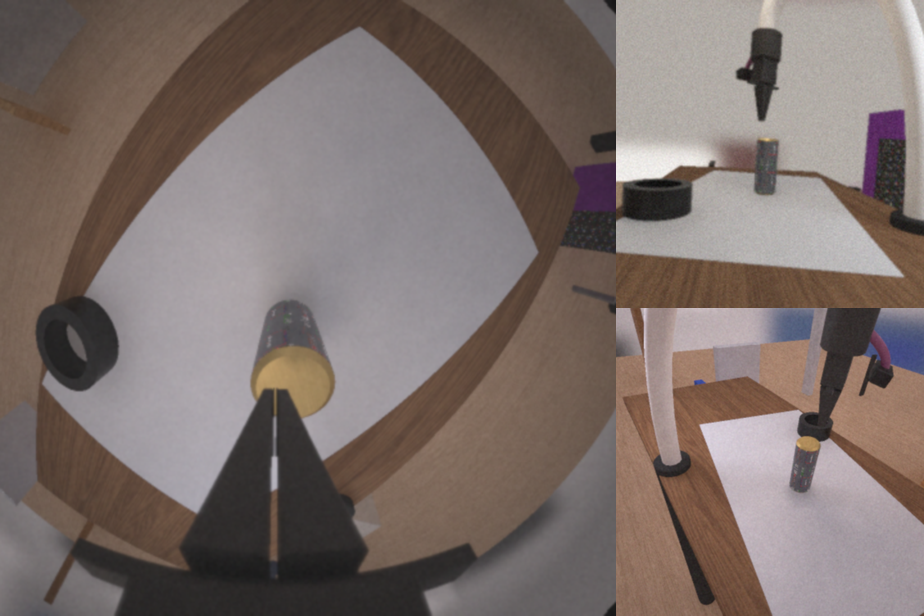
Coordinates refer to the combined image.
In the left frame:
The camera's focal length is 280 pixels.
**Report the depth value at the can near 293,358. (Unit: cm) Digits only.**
15.7

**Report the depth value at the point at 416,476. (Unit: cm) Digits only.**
151.8

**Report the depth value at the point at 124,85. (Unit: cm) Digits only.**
81.7

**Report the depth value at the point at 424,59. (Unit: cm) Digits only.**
22.5

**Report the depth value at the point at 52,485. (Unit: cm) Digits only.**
34.9

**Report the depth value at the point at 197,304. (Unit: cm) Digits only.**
27.8

